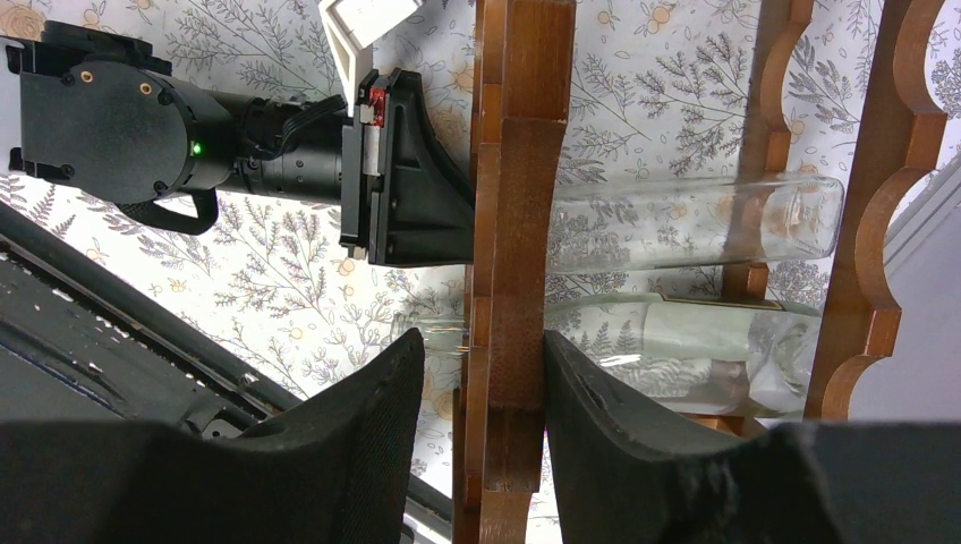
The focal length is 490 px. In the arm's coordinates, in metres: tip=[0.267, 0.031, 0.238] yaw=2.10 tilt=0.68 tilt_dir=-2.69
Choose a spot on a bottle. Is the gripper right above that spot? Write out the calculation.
Bottle: pixel (665, 223)
Going straight down, the gripper lands at: (482, 337)
Gap right in the picture ≈ 0.157 m
Gap up in the picture ≈ 0.011 m
Picture right, in the arm's axes = (cos(yaw), sin(yaw)) = (cos(2.10), sin(2.10)) = (-0.505, 0.863)
Picture up, in the arm's axes = (-sin(yaw), cos(yaw)) = (-0.863, -0.505)
Move = gap right * picture right + gap up * picture up = 0.157 * (-0.505, 0.863) + 0.011 * (-0.863, -0.505) = (-0.089, 0.130) m
Target = tip + move = (0.267, 0.031) + (-0.089, 0.130) = (0.178, 0.161) m
Length of the move = sqrt((-0.089)^2 + 0.130^2) = 0.158 m
Lined up (within 0.02 m)? 0.158 >= 0.02, so no
